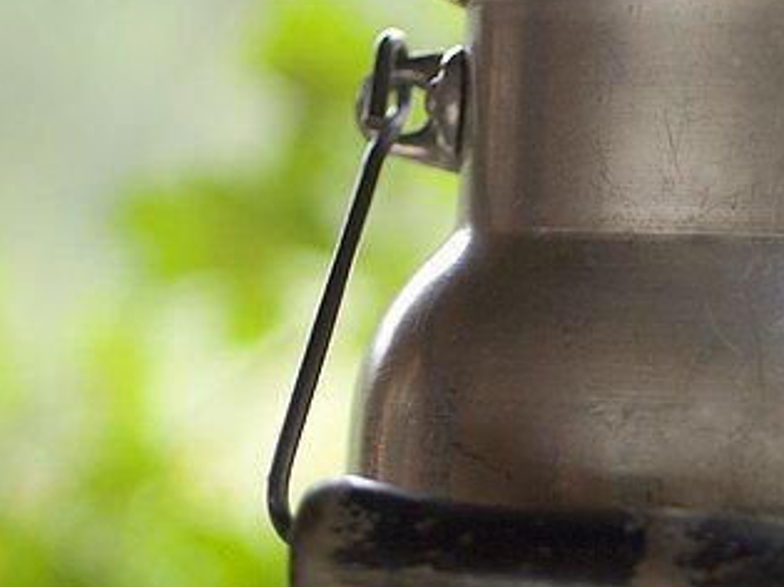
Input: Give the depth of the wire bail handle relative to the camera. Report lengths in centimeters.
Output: 61.4 centimetres from the camera.
